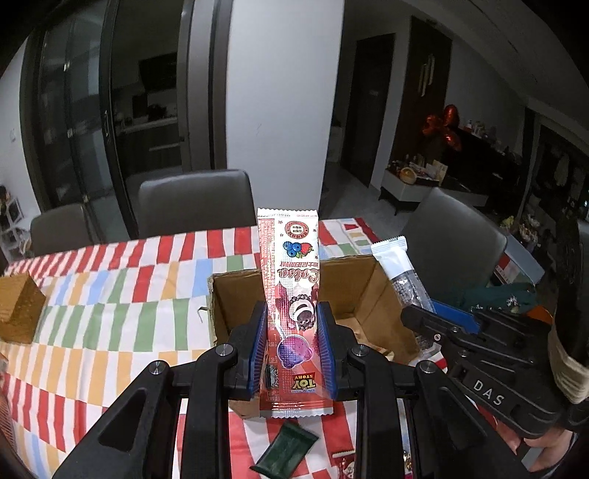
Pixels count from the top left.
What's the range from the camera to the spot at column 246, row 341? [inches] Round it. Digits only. 3
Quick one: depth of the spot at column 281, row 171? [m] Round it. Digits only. 1.29
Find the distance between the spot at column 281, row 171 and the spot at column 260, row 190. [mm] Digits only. 173
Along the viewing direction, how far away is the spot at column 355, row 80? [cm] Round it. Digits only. 249
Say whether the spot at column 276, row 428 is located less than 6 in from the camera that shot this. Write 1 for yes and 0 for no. 0
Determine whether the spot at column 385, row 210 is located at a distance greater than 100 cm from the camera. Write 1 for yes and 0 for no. 1
